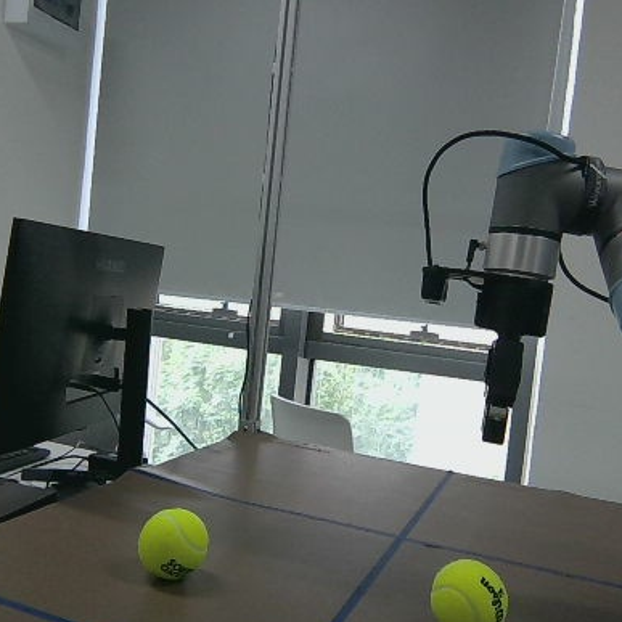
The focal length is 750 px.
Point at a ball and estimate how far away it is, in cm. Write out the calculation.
Position in the image: (468, 592)
Endpoints: (431, 600), (508, 600)
Size in pixels = 508 - 431 = 77 px
Real size ~ 6.8 cm
Depth = focal length * real size / size in pixels = 750 * 6.8 / 77 = 66.2 cm
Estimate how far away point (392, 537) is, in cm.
92.9
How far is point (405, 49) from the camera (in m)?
2.541
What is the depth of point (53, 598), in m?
0.671
